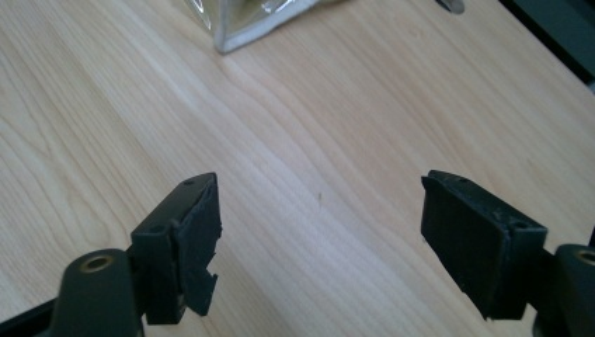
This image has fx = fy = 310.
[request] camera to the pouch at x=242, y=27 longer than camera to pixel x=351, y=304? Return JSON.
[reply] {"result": true}
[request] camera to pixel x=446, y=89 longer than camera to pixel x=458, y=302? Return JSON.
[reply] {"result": true}
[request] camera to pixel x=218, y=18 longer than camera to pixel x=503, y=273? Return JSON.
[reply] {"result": true}
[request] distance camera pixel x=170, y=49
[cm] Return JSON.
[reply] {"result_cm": 19.8}
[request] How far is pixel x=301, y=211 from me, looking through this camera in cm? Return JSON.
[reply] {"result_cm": 18.6}
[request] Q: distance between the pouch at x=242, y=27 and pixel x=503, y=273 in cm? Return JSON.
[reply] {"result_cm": 21.0}
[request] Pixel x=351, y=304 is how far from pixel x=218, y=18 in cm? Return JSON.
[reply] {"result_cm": 20.5}
